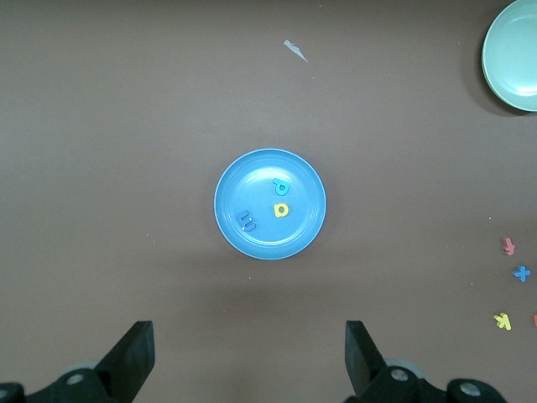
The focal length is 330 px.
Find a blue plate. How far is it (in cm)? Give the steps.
Pixel: (269, 196)
Edge pixels: (214, 204), (325, 204)
Size in the image = 325 - 214 = 111 px
Physical size ≈ 19.8 cm
Distance = focal length * physical size / size in the image = 330 * 19.8 / 111 = 58.9 cm
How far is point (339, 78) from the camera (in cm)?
58.4
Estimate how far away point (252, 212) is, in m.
0.595
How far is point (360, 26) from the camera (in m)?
0.576
